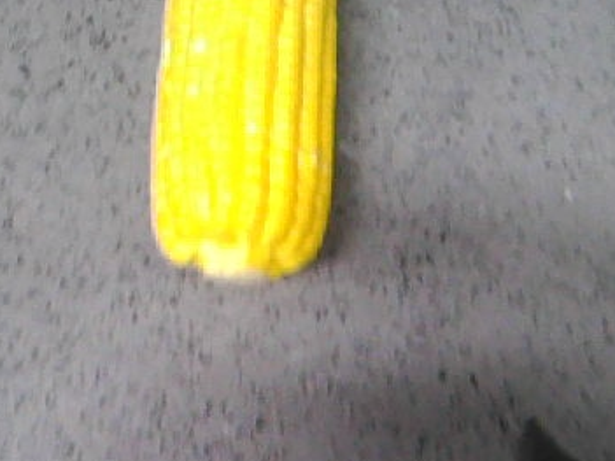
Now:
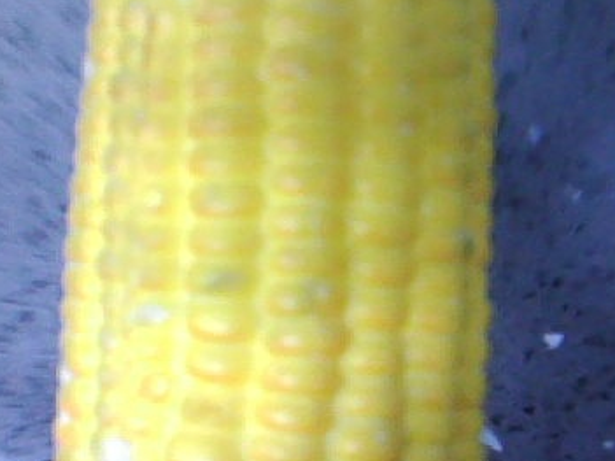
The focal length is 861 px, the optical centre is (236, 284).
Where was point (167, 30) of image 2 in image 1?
out of view
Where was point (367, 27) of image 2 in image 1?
out of view
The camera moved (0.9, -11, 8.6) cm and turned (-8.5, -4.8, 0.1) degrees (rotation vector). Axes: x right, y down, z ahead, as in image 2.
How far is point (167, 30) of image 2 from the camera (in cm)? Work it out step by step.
Same point in image 1: out of view, so can't triangulate
Depth ≈ 8.4 cm
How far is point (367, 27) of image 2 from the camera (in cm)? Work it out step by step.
Same point in image 1: out of view, so can't triangulate
Depth ≈ 8.2 cm
